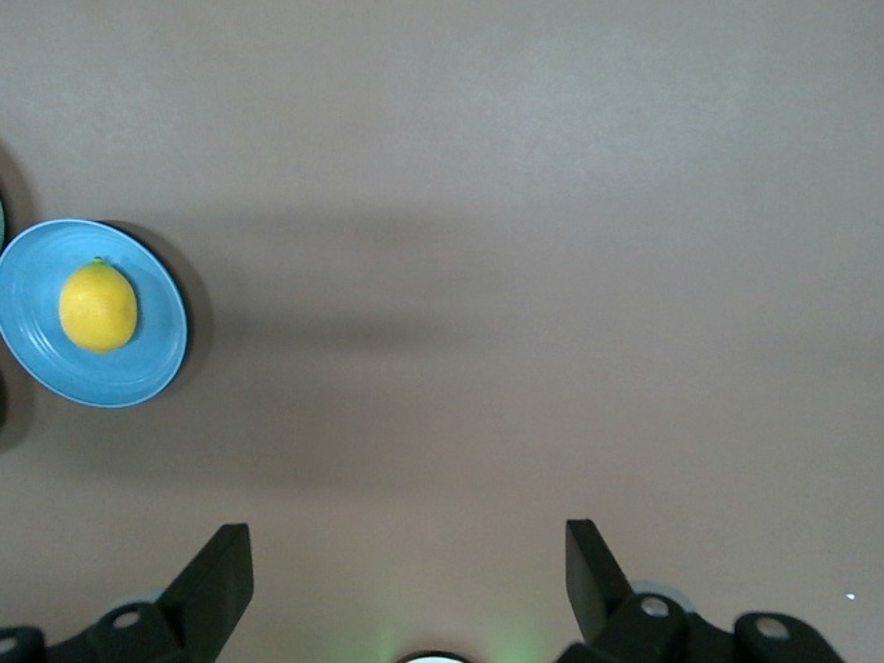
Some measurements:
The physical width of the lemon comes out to 7.1 centimeters.
